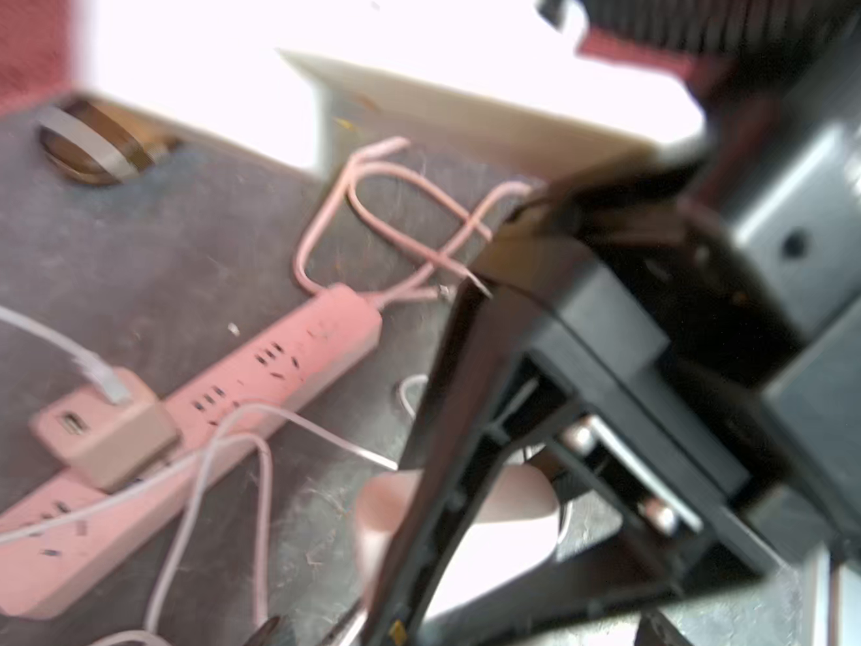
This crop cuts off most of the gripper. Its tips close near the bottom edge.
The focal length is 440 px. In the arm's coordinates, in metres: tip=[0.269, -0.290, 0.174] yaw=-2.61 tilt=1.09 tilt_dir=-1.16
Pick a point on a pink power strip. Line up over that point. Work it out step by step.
Pink power strip: pixel (34, 574)
Spot straight below the gripper: (463, 634)
Error right in the image ≈ -0.163 m
Error up in the image ≈ 0.034 m
Image right, in the arm's axes = (cos(yaw), sin(yaw)) = (cos(-2.61), sin(-2.61)) = (-0.862, -0.507)
Image up, in the arm's axes = (-sin(yaw), cos(yaw)) = (0.507, -0.862)
Move = error right × image right + error up × image up = -0.163 × (-0.862, -0.507) + 0.034 × (0.507, -0.862) = (0.158, 0.053) m
Goal = tip + move = (0.269, -0.290) + (0.158, 0.053) = (0.427, -0.237) m
Distance to move = √(0.158² + 0.053²) = 0.167 m
Lined up already (within 0.02 m)? 0.167 ≥ 0.02, so no
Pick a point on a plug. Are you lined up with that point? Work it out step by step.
Plug: pixel (104, 438)
Spot straight below the gripper: (463, 634)
Error right in the image ≈ -0.136 m
Error up in the image ≈ 0.078 m
Image right, in the arm's axes = (cos(yaw), sin(yaw)) = (cos(-2.61), sin(-2.61)) = (-0.862, -0.507)
Image up, in the arm's axes = (-sin(yaw), cos(yaw)) = (0.507, -0.862)
Move = error right × image right + error up × image up = -0.136 × (-0.862, -0.507) + 0.078 × (0.507, -0.862) = (0.157, 0.002) m
Goal = tip + move = (0.269, -0.290) + (0.157, 0.002) = (0.426, -0.288) m
Distance to move = √(0.157² + 0.002²) = 0.157 m
Lined up (within 0.02 m)? 0.157 ≥ 0.02, so no
